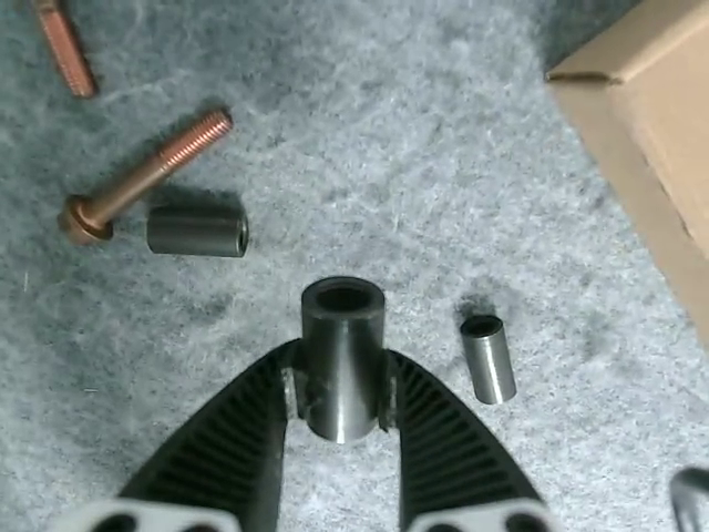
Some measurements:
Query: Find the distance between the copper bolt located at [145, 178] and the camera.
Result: 0.184 m.
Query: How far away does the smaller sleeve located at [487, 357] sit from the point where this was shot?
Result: 0.201 m.
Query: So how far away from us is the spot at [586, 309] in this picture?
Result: 0.209 m.
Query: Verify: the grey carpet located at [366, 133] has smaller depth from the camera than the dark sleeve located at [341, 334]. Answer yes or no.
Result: No.
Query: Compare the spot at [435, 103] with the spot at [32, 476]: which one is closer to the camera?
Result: The spot at [435, 103].
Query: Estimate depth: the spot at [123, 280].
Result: 0.205 m.
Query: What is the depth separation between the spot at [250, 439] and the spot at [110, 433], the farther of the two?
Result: 0.137 m.
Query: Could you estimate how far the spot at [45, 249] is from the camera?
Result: 0.202 m.
